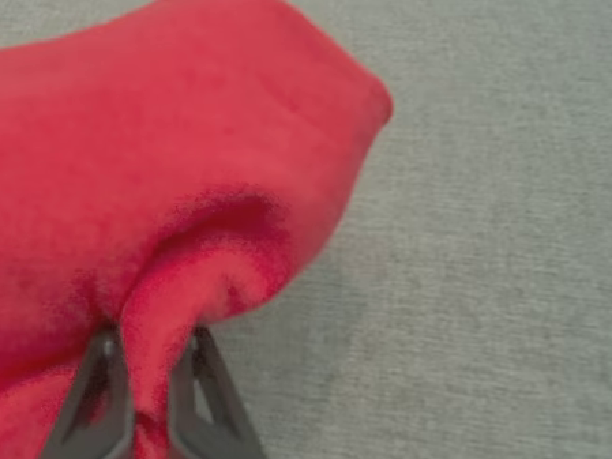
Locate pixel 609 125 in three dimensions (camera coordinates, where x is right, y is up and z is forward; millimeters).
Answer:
(85, 29, 225)

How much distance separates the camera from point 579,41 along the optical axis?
26.0cm

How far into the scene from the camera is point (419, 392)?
0.152 meters

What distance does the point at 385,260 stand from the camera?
17.6 centimetres

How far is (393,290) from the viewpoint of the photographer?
170 mm

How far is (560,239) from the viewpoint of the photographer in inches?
7.45

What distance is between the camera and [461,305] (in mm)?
170

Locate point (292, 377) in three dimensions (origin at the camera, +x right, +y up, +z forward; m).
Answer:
(-0.003, -0.032, 0.149)

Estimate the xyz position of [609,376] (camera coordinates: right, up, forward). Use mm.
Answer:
(63, -32, 163)

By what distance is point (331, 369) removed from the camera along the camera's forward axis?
152 millimetres

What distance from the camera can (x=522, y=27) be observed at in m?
0.263

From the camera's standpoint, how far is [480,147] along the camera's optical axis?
8.31 inches
